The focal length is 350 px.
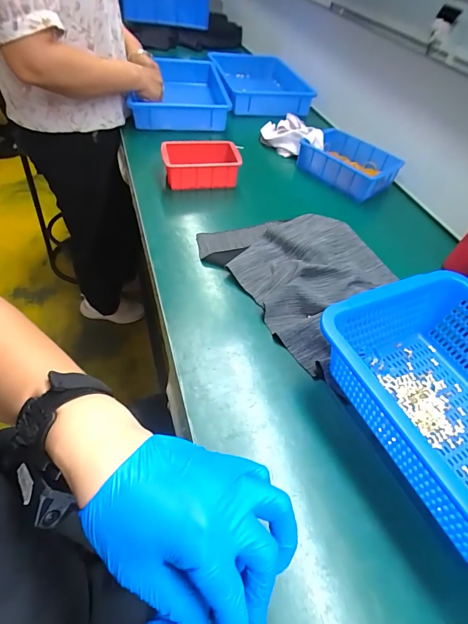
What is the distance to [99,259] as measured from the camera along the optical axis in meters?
1.533

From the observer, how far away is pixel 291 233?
583 millimetres

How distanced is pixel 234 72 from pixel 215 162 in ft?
2.268

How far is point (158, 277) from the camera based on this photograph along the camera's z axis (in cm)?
52.5

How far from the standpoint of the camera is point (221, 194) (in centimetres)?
70.0

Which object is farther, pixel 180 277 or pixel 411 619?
pixel 180 277

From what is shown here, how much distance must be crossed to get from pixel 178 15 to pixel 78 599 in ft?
6.036

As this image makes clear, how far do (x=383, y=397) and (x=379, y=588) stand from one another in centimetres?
16.3

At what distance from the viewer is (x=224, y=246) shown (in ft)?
1.865

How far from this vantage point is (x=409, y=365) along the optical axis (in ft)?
1.489

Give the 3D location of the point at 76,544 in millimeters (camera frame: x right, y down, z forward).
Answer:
(-159, 234, 349)

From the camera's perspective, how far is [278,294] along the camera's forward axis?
0.493 m

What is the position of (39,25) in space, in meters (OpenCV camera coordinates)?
(-0.330, -0.485, 0.587)

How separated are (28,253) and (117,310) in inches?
23.66

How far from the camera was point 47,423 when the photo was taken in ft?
0.796

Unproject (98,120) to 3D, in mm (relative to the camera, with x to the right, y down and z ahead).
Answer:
(-302, -427, 773)

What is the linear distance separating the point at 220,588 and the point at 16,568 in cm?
16.6

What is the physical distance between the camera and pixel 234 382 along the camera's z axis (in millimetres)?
423

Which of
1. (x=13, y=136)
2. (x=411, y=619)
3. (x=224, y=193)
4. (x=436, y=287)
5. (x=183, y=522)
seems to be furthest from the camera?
(x=13, y=136)

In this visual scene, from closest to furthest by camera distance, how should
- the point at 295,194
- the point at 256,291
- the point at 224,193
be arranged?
the point at 256,291, the point at 224,193, the point at 295,194

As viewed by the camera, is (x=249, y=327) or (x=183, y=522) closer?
(x=183, y=522)

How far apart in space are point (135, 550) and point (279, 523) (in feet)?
0.299

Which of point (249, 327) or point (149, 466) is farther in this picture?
point (249, 327)
